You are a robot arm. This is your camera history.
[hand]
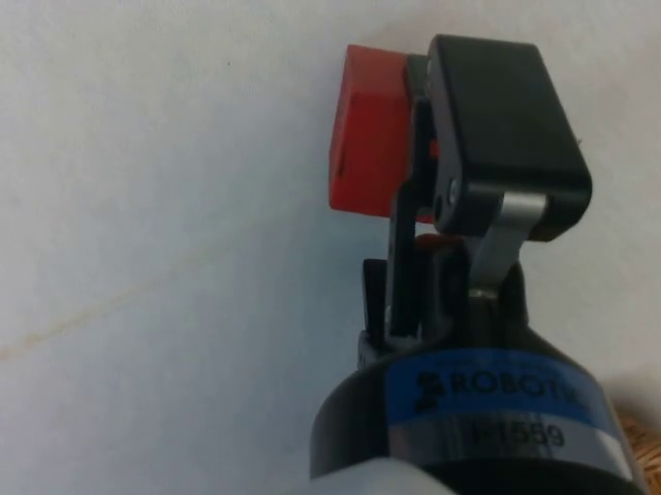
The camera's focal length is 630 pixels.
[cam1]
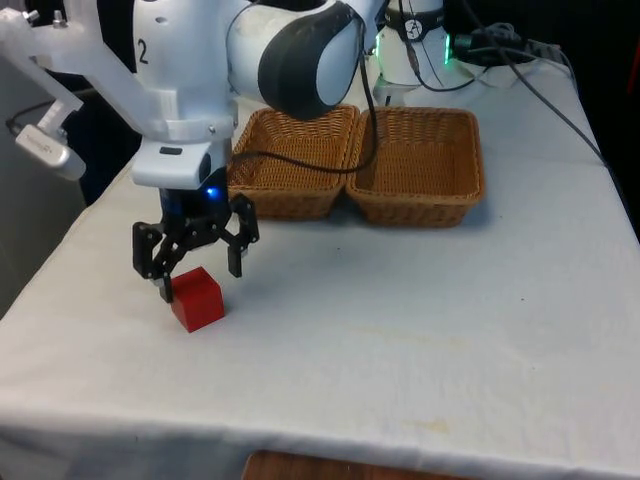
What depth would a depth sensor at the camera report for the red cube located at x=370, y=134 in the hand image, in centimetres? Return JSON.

{"value_cm": 21.6}

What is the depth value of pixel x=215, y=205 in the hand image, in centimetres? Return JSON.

{"value_cm": 29.1}

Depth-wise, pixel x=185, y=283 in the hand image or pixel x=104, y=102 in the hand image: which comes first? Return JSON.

{"value": "pixel x=104, y=102 in the hand image"}

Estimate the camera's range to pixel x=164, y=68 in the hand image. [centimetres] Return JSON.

{"value_cm": 25.6}

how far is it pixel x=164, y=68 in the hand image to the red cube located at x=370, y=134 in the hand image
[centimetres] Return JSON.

{"value_cm": 9.7}

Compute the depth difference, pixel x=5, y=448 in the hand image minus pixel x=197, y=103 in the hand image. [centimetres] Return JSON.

{"value_cm": 12.7}

